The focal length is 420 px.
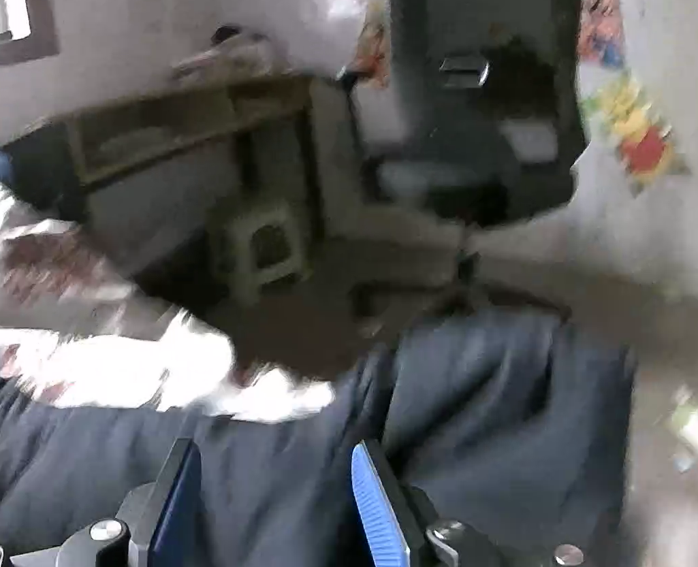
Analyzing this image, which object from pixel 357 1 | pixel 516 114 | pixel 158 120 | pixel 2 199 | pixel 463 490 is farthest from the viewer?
pixel 357 1

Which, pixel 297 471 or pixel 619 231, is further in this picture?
pixel 619 231

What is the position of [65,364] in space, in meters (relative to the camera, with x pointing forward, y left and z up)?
(0.338, 0.278, -0.074)

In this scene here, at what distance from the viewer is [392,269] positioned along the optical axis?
1.492 m

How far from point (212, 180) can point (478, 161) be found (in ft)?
3.923

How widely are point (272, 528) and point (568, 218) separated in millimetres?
1565

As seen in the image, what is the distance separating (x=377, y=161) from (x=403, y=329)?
0.533 m

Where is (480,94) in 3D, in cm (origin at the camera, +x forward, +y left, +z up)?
(62.1, -22.6, 31.4)

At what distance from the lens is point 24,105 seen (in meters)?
0.774

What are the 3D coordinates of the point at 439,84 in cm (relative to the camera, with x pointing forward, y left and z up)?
(60.7, -15.4, 31.9)

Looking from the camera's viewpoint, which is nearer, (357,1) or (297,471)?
(297,471)

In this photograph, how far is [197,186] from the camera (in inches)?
58.71

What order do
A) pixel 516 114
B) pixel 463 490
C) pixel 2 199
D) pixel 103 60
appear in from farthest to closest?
pixel 103 60, pixel 516 114, pixel 2 199, pixel 463 490

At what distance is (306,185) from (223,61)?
2.097 feet

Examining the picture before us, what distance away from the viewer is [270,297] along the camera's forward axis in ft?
4.469

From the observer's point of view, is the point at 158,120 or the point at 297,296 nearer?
the point at 158,120

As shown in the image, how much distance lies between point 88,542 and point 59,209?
0.772 meters

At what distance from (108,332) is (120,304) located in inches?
1.64

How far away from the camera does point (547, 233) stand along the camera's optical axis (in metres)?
1.463

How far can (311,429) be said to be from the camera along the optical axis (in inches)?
7.32

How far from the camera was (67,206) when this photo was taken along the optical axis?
2.081 ft

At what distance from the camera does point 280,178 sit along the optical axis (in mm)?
1719

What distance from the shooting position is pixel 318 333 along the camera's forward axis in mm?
1172
